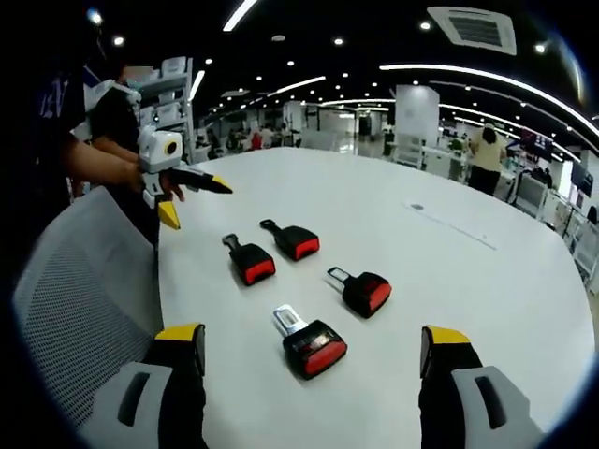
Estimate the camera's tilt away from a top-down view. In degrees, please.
62 degrees
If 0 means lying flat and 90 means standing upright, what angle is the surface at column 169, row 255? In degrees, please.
0 degrees
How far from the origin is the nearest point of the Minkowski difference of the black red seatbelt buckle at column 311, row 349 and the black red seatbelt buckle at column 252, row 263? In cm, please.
6 centimeters
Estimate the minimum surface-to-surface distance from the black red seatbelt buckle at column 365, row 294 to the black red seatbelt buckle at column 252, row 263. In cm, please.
7 centimeters
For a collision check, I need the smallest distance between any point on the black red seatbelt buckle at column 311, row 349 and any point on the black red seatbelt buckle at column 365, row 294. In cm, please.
5 centimeters
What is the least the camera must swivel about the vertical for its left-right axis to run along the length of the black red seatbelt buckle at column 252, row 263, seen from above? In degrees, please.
48 degrees
